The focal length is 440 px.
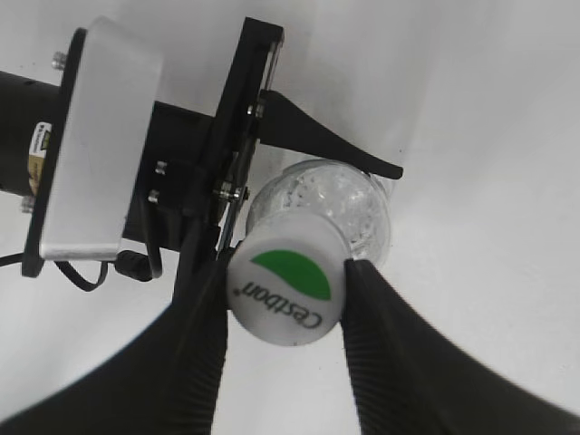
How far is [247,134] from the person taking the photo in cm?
18.5

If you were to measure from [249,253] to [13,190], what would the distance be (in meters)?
0.137

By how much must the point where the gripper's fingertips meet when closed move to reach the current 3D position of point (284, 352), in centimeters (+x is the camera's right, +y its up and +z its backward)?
(-0.5, -8.0, -18.9)

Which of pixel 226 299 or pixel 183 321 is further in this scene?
pixel 226 299

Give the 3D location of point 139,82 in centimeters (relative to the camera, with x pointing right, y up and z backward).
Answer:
(-4.1, 3.2, -12.0)

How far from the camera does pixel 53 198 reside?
0.384ft

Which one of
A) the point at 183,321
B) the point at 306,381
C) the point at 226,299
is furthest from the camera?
the point at 306,381

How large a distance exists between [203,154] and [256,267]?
3.39 inches

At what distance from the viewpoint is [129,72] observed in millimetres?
119

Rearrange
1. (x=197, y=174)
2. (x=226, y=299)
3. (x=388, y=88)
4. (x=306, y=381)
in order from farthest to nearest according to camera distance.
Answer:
(x=306, y=381), (x=388, y=88), (x=197, y=174), (x=226, y=299)

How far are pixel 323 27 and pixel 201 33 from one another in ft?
0.247

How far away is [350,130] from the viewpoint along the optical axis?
268 mm

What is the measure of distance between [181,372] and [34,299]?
31.7 centimetres

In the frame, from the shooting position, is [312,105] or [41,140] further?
[312,105]

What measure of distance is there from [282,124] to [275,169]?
9.4cm

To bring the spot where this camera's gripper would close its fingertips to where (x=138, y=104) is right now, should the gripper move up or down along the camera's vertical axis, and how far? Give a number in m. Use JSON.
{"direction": "up", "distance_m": 0.051}

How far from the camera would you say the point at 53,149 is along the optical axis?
0.118 meters

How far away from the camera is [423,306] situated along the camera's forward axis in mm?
280

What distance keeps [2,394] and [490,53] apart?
0.442 metres

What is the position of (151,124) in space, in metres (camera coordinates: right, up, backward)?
(-0.056, 0.030, -0.178)

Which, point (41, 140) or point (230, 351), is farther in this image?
point (230, 351)

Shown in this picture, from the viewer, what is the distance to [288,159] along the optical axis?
274 millimetres

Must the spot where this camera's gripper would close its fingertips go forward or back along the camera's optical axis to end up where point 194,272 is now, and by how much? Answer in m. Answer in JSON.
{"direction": "forward", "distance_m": 0.065}

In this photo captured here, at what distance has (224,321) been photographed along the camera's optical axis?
4.37 inches

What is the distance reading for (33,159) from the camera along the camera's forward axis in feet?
0.569

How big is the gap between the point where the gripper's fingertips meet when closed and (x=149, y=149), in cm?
8.8

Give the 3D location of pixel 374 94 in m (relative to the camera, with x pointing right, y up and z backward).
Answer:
(0.049, 0.062, -0.262)
